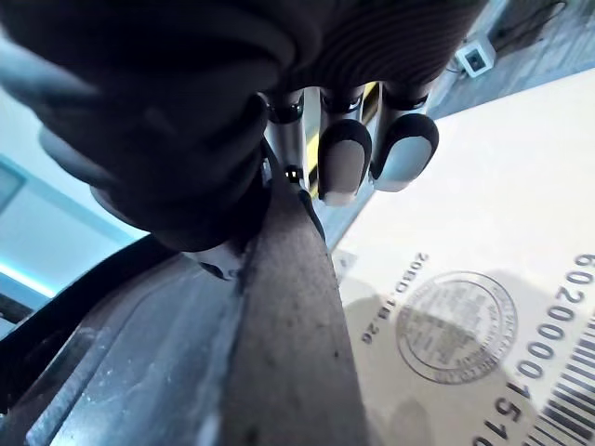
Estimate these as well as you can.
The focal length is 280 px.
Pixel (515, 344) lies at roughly 126 mm from the camera.
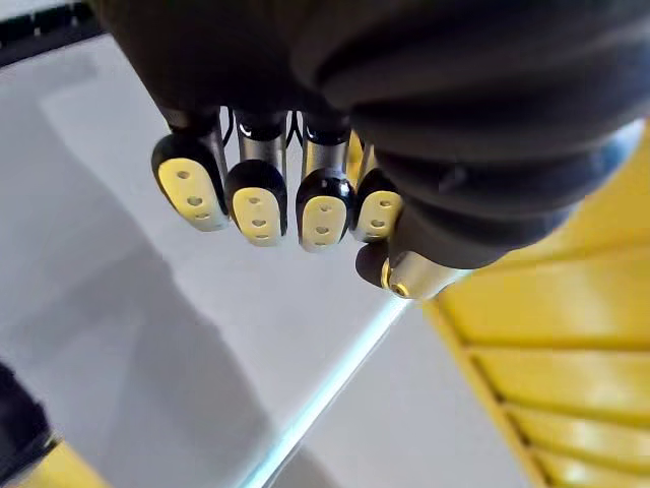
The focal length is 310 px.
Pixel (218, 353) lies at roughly 750 mm from the camera.
